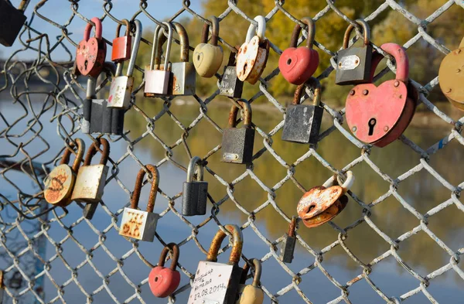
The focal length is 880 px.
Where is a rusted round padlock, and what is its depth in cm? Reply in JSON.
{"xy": [324, 201], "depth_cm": 106.3}
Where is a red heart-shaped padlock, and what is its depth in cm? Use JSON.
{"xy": [299, 56], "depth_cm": 106.3}
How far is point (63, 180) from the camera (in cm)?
141.6
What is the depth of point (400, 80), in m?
0.999
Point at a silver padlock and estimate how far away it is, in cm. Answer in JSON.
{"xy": [127, 80], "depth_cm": 128.4}
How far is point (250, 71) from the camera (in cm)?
110.5
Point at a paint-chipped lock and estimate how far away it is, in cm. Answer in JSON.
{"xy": [138, 216], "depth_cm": 128.4}
